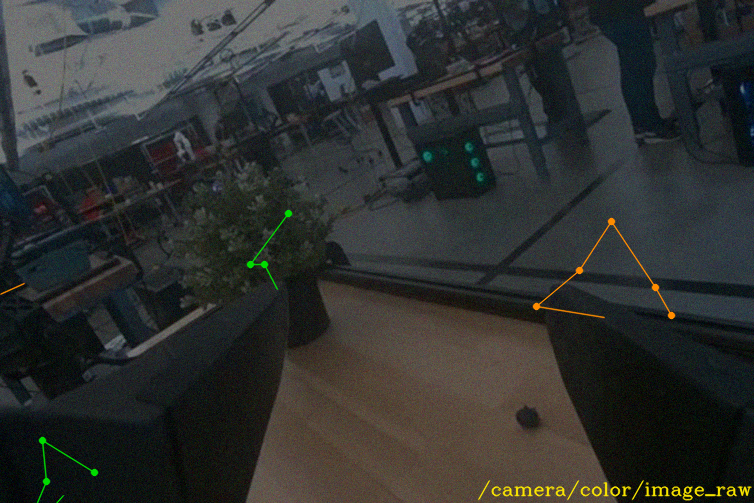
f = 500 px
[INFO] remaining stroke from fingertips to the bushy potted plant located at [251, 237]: 38.4 centimetres
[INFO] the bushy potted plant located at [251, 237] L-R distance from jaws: left: 14.3 centimetres
